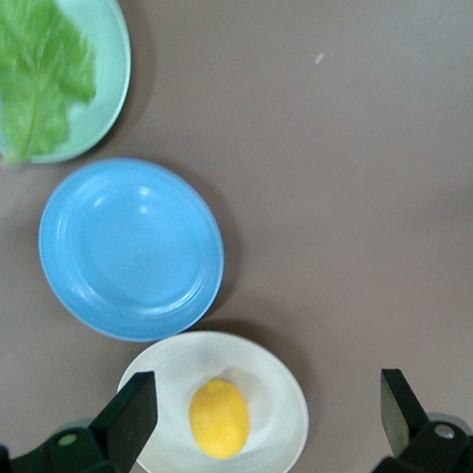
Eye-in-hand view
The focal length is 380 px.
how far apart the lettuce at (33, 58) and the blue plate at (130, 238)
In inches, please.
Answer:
7.5 in
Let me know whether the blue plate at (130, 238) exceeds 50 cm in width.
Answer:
No
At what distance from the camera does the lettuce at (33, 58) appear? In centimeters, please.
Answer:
35.2 cm
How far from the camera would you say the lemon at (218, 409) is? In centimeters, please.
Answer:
40.6 cm
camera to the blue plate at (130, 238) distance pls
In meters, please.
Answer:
0.410 m
